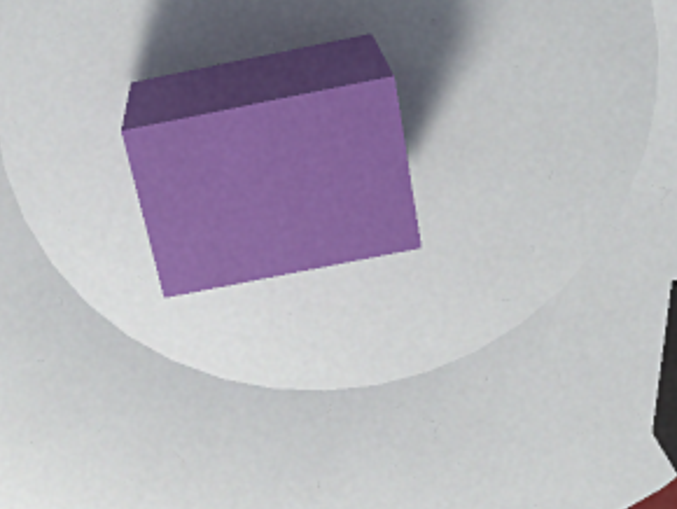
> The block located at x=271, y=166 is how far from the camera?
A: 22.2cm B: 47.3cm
A
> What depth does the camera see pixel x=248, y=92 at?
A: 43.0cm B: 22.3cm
B
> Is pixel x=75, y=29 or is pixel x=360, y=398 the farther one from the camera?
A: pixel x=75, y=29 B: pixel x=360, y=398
B
